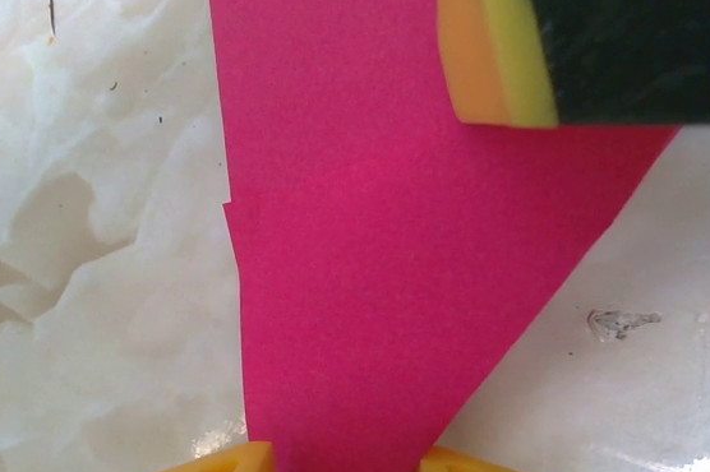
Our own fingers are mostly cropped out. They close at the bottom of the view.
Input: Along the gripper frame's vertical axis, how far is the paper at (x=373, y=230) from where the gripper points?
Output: up: 4.0 cm
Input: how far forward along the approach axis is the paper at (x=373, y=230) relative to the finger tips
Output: 2.0 cm
